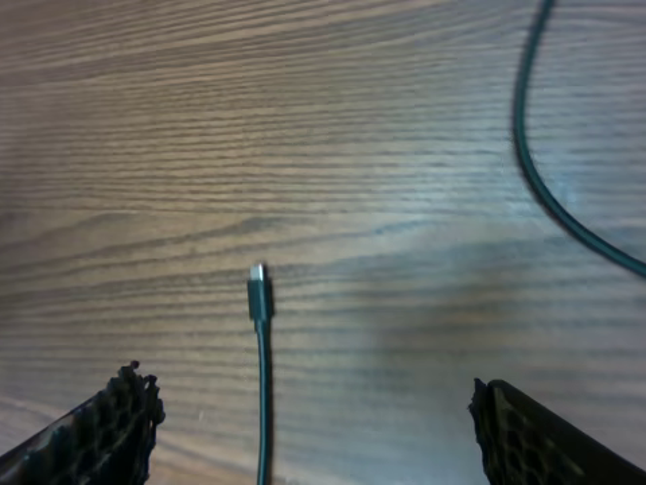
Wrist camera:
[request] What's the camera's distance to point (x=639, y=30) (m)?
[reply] 0.168
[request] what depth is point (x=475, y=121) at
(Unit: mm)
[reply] 187
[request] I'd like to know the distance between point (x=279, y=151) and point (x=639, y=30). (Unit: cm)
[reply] 15.8
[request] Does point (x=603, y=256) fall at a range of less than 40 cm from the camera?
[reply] Yes
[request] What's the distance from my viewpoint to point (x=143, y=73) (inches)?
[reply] 9.7
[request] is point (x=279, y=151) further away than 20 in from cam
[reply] No
